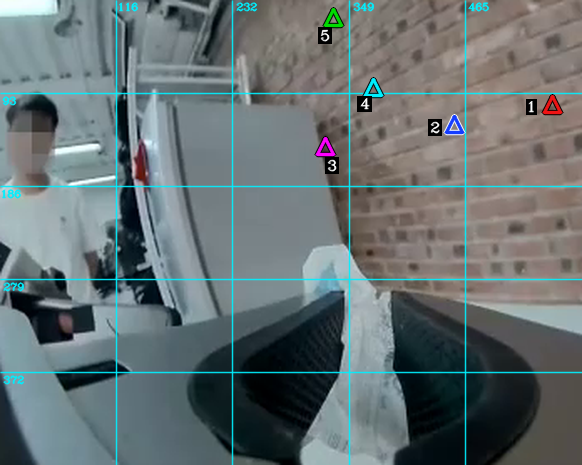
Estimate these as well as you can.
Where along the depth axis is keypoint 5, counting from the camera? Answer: About 0.733 m.
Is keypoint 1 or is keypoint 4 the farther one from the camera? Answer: Keypoint 4.
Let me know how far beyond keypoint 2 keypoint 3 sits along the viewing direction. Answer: About 0.464 m.
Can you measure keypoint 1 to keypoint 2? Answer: About 0.257 m.
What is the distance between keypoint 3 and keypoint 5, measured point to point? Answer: About 0.517 m.
